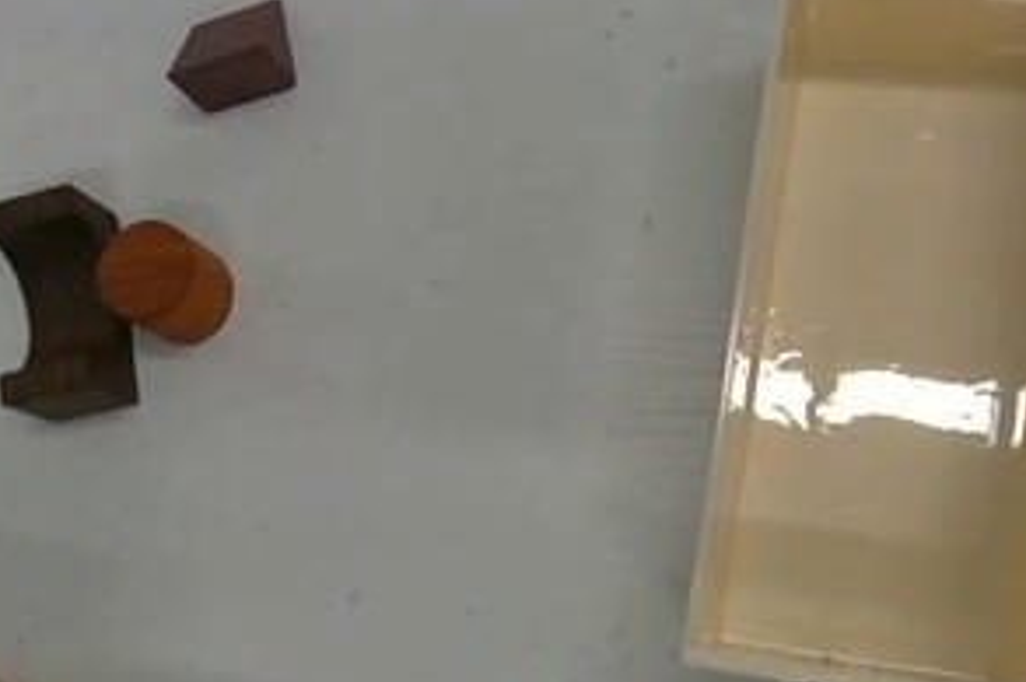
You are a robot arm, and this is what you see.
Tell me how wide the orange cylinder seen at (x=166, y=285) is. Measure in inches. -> approx. 1.0 in
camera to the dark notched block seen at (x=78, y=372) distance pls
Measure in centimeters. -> approx. 38.0 cm
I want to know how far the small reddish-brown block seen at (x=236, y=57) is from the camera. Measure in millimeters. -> approx. 382 mm
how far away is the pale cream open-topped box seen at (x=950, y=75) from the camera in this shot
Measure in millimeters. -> approx. 349 mm
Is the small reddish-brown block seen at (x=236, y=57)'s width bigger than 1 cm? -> yes
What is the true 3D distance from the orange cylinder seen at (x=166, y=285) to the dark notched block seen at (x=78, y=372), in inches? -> approx. 1.3 in
